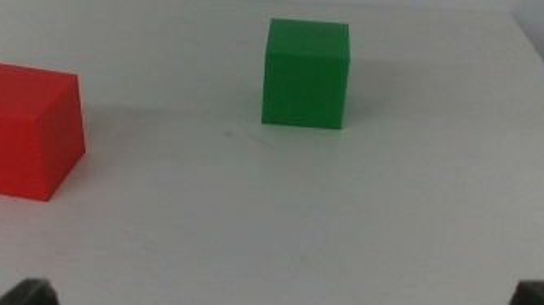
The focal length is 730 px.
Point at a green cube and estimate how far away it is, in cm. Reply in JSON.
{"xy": [305, 73], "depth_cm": 43.8}
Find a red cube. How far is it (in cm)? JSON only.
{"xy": [15, 129], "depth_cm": 36.6}
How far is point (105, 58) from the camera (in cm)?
53.2
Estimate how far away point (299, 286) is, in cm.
33.8
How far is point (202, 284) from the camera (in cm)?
33.7
